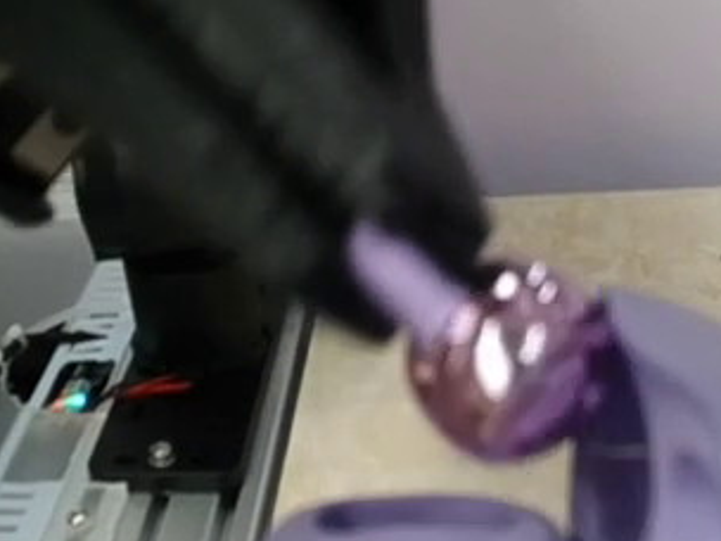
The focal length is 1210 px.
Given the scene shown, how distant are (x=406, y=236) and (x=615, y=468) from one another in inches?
0.96

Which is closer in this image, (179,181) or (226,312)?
(179,181)

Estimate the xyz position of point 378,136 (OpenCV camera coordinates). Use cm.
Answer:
(0.1, -1.0, 9.1)

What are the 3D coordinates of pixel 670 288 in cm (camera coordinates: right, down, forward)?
(16.4, 1.0, 63.2)

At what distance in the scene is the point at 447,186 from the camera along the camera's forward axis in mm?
94

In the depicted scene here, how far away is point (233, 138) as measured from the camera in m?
0.096

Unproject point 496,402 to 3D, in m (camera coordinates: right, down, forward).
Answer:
(0.010, 0.010, 0.088)

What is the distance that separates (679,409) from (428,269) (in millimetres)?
22

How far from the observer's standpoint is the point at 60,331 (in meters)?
0.646

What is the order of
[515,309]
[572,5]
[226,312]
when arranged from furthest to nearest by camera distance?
[572,5] → [226,312] → [515,309]

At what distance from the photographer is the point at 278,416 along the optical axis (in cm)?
56.3

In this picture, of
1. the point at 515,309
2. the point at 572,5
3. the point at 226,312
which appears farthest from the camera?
the point at 572,5

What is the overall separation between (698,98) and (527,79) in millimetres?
110

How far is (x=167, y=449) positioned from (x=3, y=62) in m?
0.435

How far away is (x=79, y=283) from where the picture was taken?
0.690m

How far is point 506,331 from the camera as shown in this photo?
89 millimetres

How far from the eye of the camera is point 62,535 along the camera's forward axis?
1.641 ft

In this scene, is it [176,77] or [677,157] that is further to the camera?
[677,157]

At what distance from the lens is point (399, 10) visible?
0.429 ft

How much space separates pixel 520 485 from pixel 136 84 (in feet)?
1.407

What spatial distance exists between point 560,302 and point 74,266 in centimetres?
64.4

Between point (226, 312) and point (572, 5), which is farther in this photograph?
point (572, 5)

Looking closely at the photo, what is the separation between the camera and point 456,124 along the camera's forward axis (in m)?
0.769
